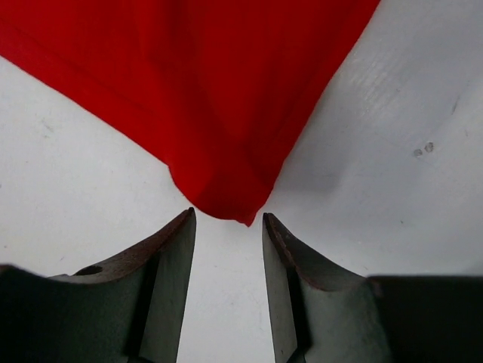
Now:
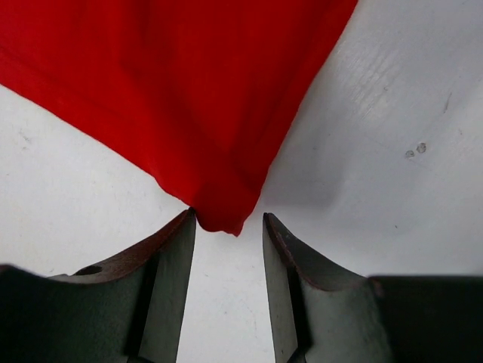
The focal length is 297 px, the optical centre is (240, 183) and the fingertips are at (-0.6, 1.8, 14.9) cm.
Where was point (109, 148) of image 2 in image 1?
[129, 139]
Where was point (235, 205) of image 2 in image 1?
[249, 196]
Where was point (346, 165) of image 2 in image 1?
[356, 161]
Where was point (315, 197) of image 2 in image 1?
[325, 190]
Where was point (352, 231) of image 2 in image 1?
[358, 225]
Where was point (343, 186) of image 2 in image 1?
[352, 181]
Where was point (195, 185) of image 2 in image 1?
[208, 178]
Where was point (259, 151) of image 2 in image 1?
[274, 146]
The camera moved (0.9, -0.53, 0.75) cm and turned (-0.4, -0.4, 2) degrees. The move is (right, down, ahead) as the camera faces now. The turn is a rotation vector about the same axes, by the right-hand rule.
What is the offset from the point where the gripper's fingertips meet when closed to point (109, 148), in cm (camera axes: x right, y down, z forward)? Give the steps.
Same point in image 1: (129, 139)
Lens distortion: small
With the camera's turn undone = (129, 139) rotated by (0.4, 0.4, -2) degrees = (130, 141)
Shift in x = 130 − 109 = 21 px
Pixels from centre = 130 − 240 = -110 px
Depth = (focal length × move right − pixels from centre × move ahead) ÷ shift = (297 × 0.9 − (-110) × 0.75) ÷ 21 = (267.3 − (-82.5)) ÷ 21 = 349.8 ÷ 21 = 16.7 cm
Right of the camera = (x − centre x) × depth ÷ focal length = (109 − 240) × 16.7 ÷ 297 = -7.4 cm
Down from the camera = (y − centre y) × depth ÷ focal length = (148 − 183) × 16.7 ÷ 297 = -2.0 cm
Offset = (right, down, depth) − fingertips = (-7.4, -2.0, 16.7) − (-0.6, 1.8, 14.9) = (-6.8, -3.8, 1.8) cm
Between the fingers? no
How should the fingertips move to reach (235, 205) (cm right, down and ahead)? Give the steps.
Same point in image 1: (249, 196)
Lens distortion: small
With the camera's turn undone = (249, 196) rotated by (0.4, 0.4, -2) degrees = (251, 194)
Shift in x = 251 − 235 = 16 px
Pixels from centre = 251 − 240 = 11 px
Depth = (focal length × move right − pixels from centre × move ahead) ÷ shift = (297 × 0.9 − 11 × 0.75) ÷ 16 = (267.3 − 8.25) ÷ 16 = 259.05 ÷ 16 = 16.2 cm
Right of the camera = (x − centre x) × depth ÷ focal length = (235 − 240) × 16.2 ÷ 297 = -0.3 cm
Down from the camera = (y − centre y) × depth ÷ focal length = (205 − 183) × 16.2 ÷ 297 = 1.2 cm
Offset = (right, down, depth) − fingertips = (-0.3, 1.2, 16.2) − (-0.6, 1.8, 14.9) = (0.3, -0.6, 1.3) cm
Between the fingers? maybe
